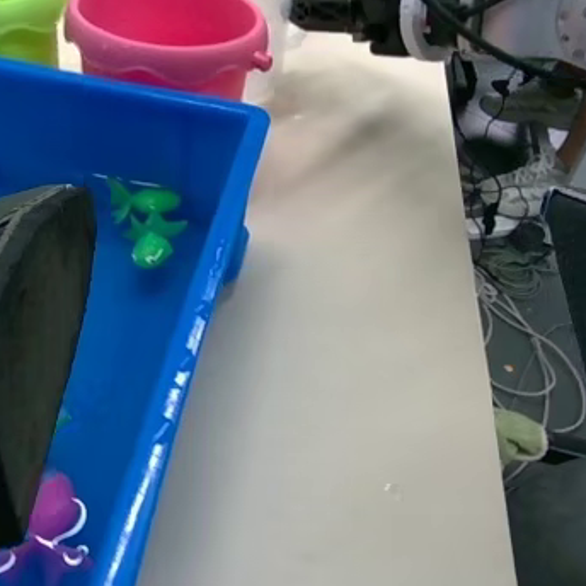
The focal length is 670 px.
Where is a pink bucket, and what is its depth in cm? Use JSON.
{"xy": [184, 33], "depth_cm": 42.7}
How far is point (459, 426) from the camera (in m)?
0.303
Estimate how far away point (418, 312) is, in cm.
35.5
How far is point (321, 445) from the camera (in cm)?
28.5
